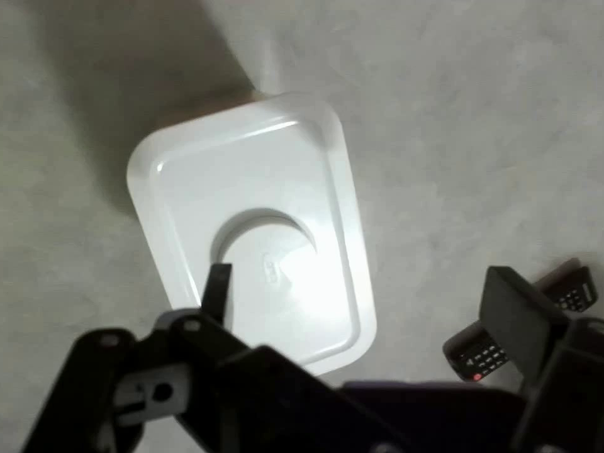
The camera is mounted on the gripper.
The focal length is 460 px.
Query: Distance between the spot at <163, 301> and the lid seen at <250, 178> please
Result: about 231 millimetres
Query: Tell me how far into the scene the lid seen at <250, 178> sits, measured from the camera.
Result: about 220 millimetres
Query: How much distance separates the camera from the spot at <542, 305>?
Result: about 132 millimetres
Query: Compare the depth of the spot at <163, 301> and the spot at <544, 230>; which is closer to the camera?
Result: the spot at <163, 301>
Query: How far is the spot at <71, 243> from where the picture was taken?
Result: about 369 millimetres
